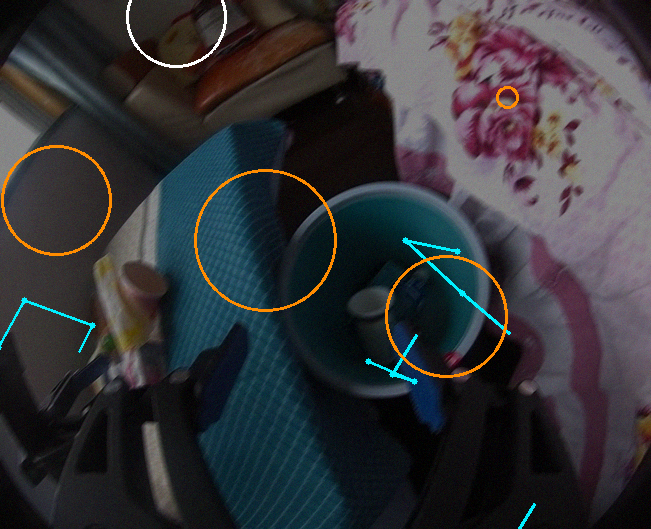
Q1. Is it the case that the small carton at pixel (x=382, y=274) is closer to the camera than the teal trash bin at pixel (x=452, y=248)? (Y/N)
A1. N

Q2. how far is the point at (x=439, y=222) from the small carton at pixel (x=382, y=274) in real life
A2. Estimated: 190mm.

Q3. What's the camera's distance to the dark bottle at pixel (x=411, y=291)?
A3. Estimated at 393mm.

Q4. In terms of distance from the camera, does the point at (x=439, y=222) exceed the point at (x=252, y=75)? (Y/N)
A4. N

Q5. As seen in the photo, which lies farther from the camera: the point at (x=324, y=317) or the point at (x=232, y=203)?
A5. The point at (x=324, y=317) is further.

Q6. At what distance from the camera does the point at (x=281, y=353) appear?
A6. About 205mm from the camera.

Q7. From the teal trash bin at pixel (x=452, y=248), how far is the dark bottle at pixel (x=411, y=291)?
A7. Roughly 133mm in a straight line.

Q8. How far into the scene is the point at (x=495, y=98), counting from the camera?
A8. It's about 158mm away.

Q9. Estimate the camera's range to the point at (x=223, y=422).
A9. Somewhere near 203mm.

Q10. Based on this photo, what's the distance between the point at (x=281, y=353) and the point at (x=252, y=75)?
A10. 1008mm or so.

